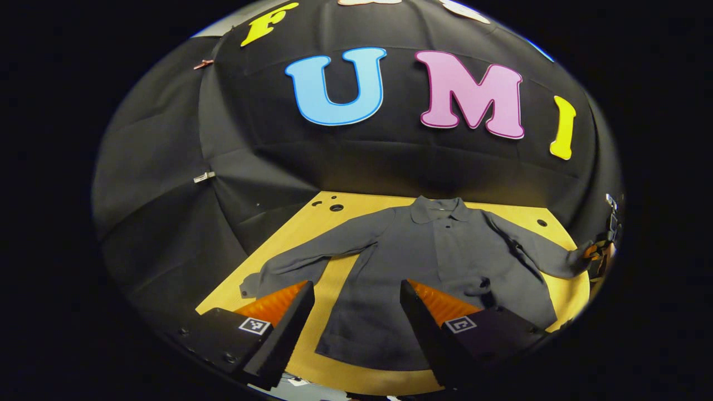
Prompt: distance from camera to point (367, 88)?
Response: Point (367, 88) sits about 0.432 m away.

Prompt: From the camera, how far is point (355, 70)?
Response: Close to 0.399 m.

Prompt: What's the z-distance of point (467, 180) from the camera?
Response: Roughly 0.548 m.

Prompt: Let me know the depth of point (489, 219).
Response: Around 0.484 m.

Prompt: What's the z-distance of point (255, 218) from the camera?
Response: Maybe 0.749 m.

